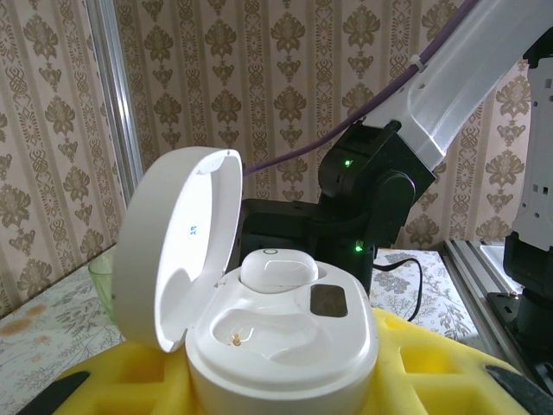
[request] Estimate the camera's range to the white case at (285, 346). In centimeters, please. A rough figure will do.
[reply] Around 7 centimeters.
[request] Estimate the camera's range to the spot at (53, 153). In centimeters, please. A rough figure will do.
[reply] Around 63 centimeters.
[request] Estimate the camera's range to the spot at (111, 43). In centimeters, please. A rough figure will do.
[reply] Around 72 centimeters.
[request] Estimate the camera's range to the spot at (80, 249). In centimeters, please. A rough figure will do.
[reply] Around 70 centimeters.
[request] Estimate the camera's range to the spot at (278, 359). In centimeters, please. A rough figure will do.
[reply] Around 6 centimeters.
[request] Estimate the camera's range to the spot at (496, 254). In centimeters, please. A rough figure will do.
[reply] Around 65 centimeters.
